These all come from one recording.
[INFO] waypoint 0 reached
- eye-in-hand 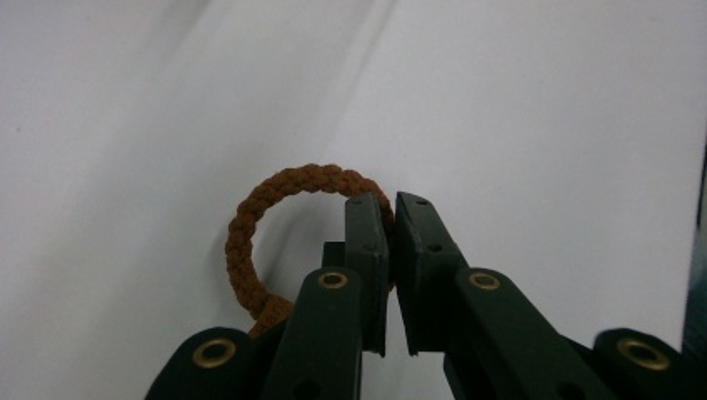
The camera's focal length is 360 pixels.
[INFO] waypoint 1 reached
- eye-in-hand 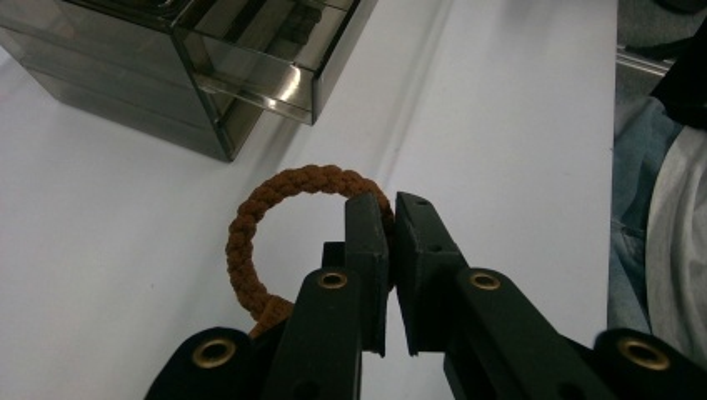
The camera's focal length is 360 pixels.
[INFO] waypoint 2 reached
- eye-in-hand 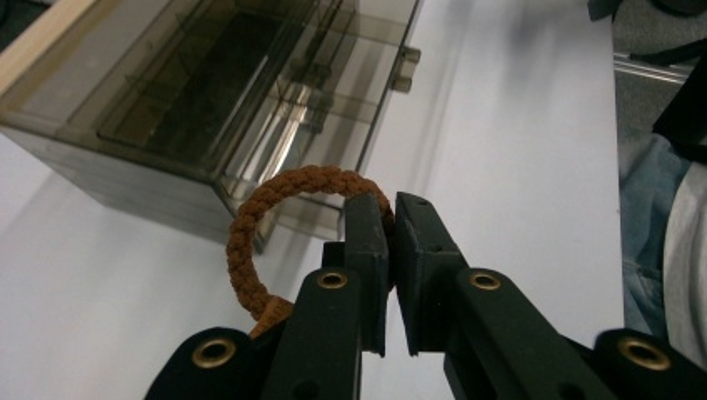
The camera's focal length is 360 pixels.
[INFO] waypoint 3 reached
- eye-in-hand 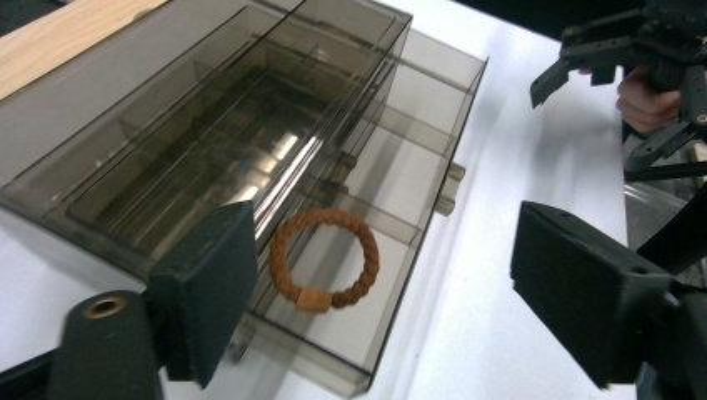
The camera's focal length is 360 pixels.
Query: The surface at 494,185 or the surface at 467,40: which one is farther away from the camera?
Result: surface at 467,40
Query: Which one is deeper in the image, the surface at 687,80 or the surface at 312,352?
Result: surface at 687,80
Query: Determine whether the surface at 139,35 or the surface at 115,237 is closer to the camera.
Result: surface at 115,237
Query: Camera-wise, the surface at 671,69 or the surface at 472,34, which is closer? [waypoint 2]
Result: surface at 472,34
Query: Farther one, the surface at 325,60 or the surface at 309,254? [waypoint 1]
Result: surface at 309,254
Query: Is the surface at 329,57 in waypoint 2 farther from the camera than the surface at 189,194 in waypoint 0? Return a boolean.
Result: True
